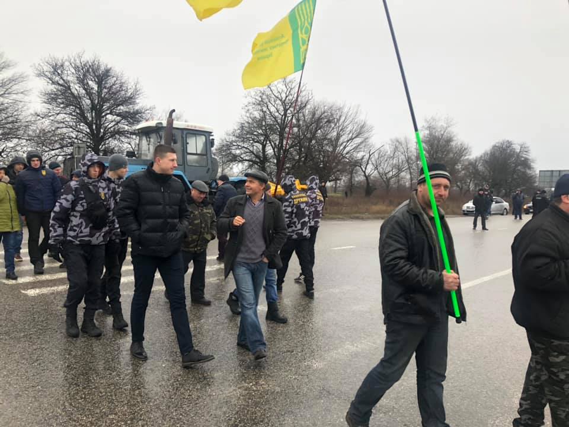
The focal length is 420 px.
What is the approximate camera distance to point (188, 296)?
6219 millimetres

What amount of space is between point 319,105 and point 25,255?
32.3 meters

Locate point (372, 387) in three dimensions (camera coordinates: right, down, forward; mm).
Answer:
(557, 1101, 2672)

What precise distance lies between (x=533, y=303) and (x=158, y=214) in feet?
9.78

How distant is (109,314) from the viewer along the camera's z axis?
5.26 meters

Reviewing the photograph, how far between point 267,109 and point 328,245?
25.5 meters

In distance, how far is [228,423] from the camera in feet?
9.50

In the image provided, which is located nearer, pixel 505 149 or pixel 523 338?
pixel 523 338

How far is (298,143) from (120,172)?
29.3m

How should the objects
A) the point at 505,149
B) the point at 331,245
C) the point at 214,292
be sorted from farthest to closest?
the point at 505,149 > the point at 331,245 > the point at 214,292

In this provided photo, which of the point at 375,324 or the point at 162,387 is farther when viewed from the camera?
the point at 375,324

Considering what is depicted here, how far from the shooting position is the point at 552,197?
267 cm

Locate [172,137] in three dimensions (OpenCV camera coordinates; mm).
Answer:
(-3511, -2393, 13266)

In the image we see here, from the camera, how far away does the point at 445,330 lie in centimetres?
269

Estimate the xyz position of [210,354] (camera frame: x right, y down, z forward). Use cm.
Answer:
(-69, 133, 396)

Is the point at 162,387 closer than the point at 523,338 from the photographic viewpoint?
Yes

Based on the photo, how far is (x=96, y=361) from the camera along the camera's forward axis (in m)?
3.87

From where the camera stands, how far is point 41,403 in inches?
122

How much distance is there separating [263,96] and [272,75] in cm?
3231

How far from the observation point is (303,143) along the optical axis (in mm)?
33875

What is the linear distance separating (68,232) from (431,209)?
371 centimetres

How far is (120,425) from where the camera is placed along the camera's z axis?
112 inches

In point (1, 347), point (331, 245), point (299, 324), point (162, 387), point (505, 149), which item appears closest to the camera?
point (162, 387)
